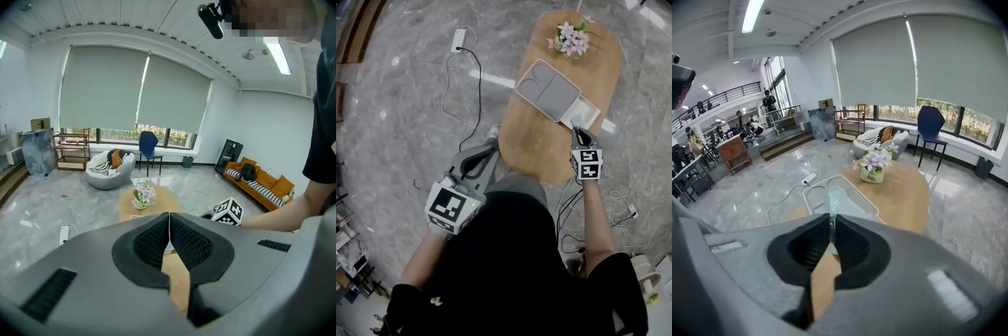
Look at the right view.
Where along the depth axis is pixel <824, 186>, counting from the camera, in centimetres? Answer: 43.3cm or so.
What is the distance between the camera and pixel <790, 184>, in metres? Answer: About 1.280m.
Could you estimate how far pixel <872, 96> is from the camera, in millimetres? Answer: Somewhere near 1829mm.
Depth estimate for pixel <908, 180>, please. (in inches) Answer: Roughly 20.4in.
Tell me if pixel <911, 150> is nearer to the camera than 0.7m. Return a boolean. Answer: false
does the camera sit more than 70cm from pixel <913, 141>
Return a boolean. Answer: true
